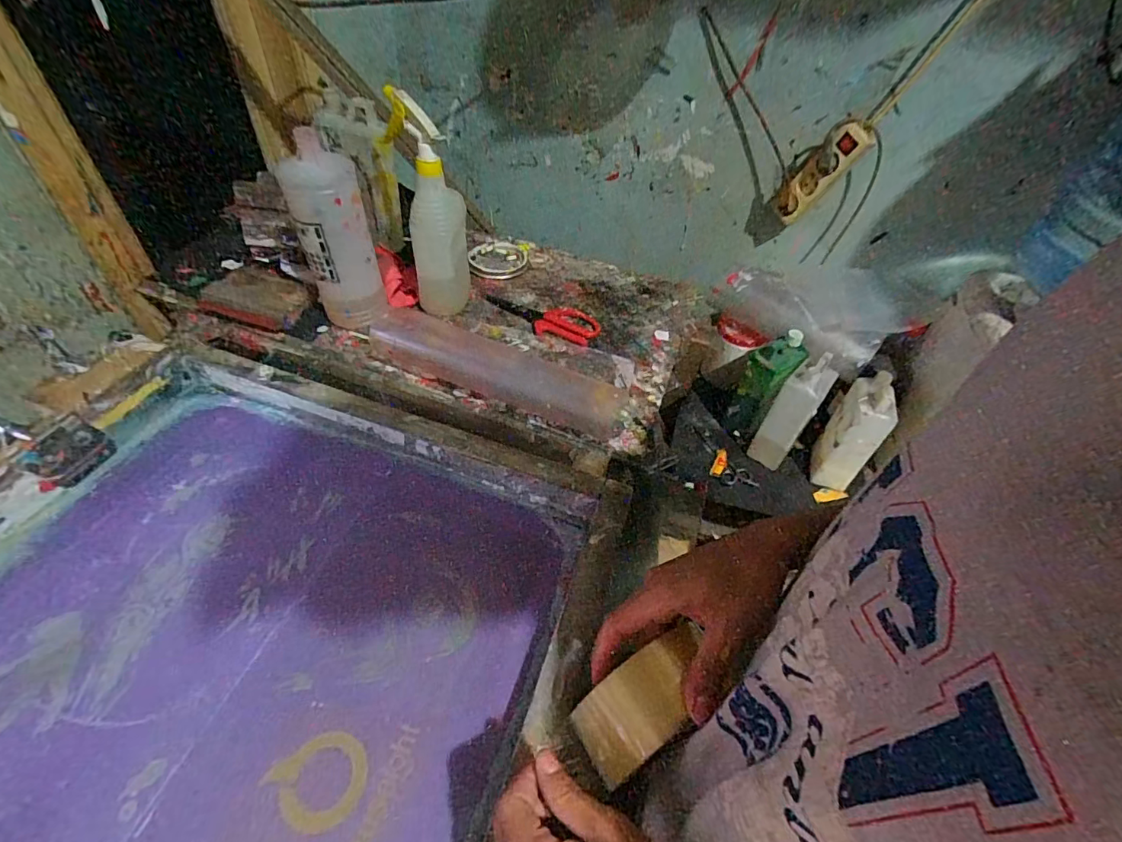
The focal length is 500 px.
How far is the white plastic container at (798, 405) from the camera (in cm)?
87.2
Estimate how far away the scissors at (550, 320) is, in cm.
72.6
